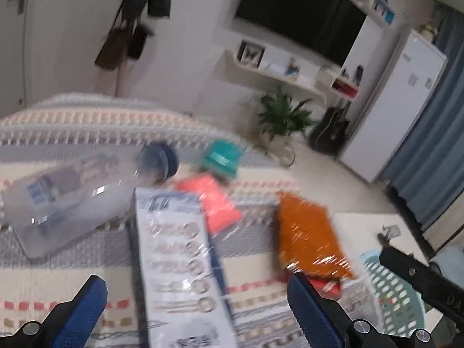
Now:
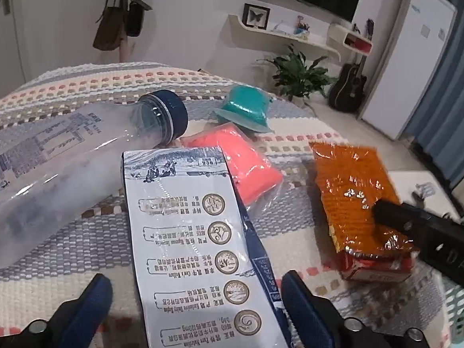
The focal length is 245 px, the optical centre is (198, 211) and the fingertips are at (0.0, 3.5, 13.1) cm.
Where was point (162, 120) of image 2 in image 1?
[161, 166]
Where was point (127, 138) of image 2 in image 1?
[136, 177]
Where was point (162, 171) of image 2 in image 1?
[160, 205]
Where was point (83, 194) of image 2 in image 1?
[102, 213]
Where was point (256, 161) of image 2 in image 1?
[223, 204]
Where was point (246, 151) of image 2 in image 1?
[217, 196]
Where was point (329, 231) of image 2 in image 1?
[278, 257]
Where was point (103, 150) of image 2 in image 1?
[120, 184]
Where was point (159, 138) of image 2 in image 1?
[157, 176]
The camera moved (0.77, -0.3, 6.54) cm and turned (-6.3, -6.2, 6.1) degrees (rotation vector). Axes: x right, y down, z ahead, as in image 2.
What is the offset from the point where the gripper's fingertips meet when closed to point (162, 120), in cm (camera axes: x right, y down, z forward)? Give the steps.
Match in image 1: (161, 166)
Lens distortion: too large to triangulate
Estimated depth ~ 15.6 cm
Right of the camera ~ -2.4 cm
Down from the camera ~ -6.1 cm
From the fingertips = (right, down, depth) - fingertips = (-2.4, -6.1, 15.6) - (0.0, 3.5, 13.1) = (-2.4, -9.6, 2.5) cm
Would the fingertips close on that exact spot? no
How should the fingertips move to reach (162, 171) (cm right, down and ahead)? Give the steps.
Match in image 1: (160, 205)
Lens distortion: small
With the camera's turn undone = (160, 205) rotated by (6.3, 6.2, -6.1) degrees = (185, 181)
Parallax in x = 185 - 162 = 23 px
Pixels from centre = 185 - 198 = -13 px
Depth = (focal length * move right - pixels from centre * move ahead) / parallax = (245 * 0.77 - (-13) * 6.54) / 23 = (188.65 - (-85.02)) / 23 = 273.67 / 23 = 11.9 cm
Right of the camera = (x - centre x) * depth / focal length = (162 - 198) * 11.9 / 245 = -1.7 cm
Down from the camera = (y - centre y) * depth / focal length = (171 - 211) * 11.9 / 245 = -1.9 cm
From the fingertips = (right, down, depth) - fingertips = (-1.7, -1.9, 11.9) - (0.0, 3.5, 13.1) = (-1.7, -5.4, -1.2) cm
Would the fingertips close on that exact spot? no
